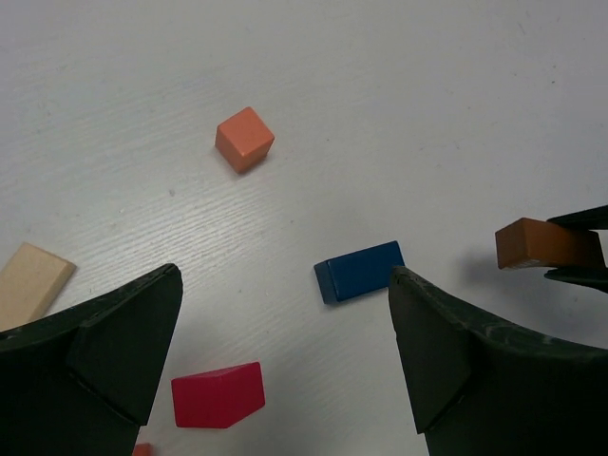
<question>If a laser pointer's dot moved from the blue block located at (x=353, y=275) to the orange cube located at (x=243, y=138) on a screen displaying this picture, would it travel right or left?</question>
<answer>left</answer>
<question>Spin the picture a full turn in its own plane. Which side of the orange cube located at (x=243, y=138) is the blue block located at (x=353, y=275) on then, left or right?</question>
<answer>right</answer>
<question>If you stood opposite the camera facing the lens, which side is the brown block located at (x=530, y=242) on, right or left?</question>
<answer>left</answer>
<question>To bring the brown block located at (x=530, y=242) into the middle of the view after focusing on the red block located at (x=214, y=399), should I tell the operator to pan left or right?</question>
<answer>right</answer>
